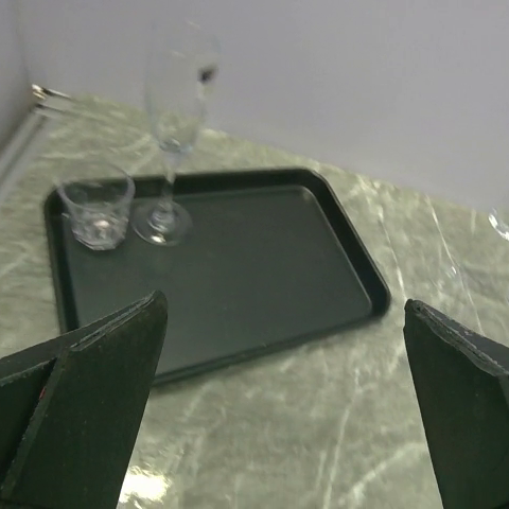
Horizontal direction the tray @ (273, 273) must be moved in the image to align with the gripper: right.
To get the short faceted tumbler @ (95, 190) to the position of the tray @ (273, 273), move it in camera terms 0.18 m right, 0.09 m down and 0.05 m forward.
